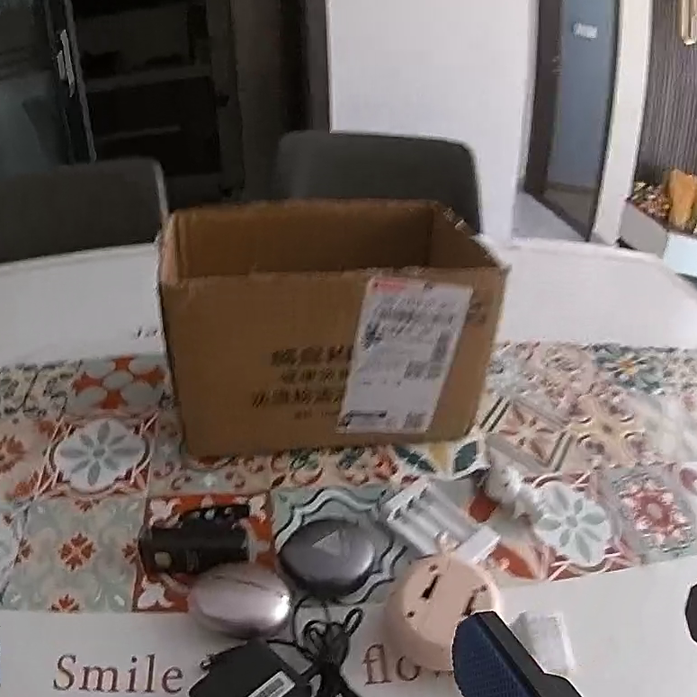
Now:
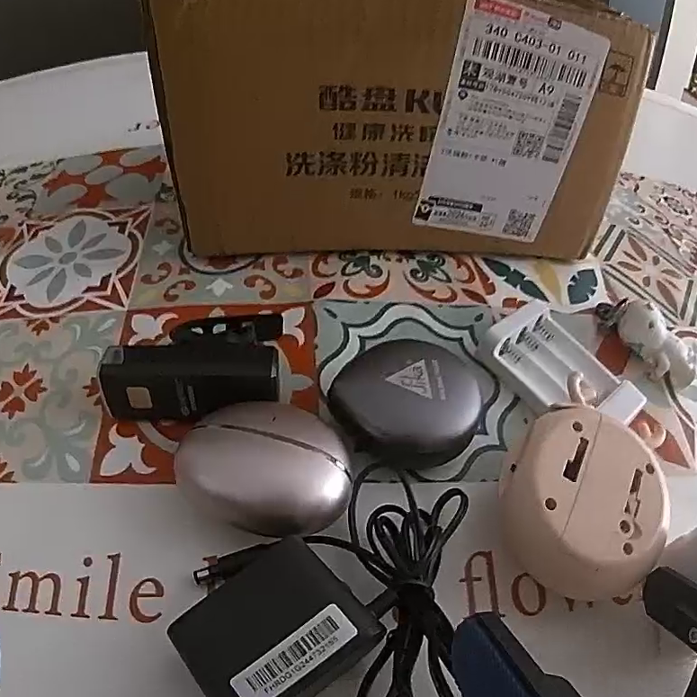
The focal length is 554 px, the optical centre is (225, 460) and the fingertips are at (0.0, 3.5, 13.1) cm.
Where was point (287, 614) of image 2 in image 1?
[256, 677]
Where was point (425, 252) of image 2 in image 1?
[350, 446]
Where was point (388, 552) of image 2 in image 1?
[315, 645]
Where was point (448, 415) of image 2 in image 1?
[351, 566]
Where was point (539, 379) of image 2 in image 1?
[420, 534]
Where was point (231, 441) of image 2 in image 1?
[220, 585]
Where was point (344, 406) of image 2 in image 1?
[288, 563]
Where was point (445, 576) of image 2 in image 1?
[352, 659]
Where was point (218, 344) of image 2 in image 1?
[210, 525]
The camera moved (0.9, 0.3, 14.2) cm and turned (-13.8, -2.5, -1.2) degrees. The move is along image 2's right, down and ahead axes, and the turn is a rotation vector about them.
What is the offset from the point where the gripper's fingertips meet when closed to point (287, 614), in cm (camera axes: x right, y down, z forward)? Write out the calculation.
Match in image 1: (256, 677)
Lens distortion: too large to triangulate
Depth ≈ 15.6 cm
Right of the camera ≈ 1.8 cm
Down from the camera ≈ 4.5 cm
Offset = (right, down, depth) - fingertips = (1.8, 4.5, 15.6) - (0.0, 3.5, 13.1) = (1.8, 1.0, 2.5) cm
Would the fingertips close on that exact spot? no
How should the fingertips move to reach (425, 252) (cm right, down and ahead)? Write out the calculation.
Match in image 1: (350, 446)
Lens distortion: too large to triangulate
Depth ≈ 28.0 cm
Right of the camera ≈ 11.2 cm
Down from the camera ≈ -11.7 cm
Offset = (right, down, depth) - fingertips = (11.2, -11.7, 28.0) - (0.0, 3.5, 13.1) = (11.2, -15.2, 14.9) cm
Would the fingertips close on that exact spot? no
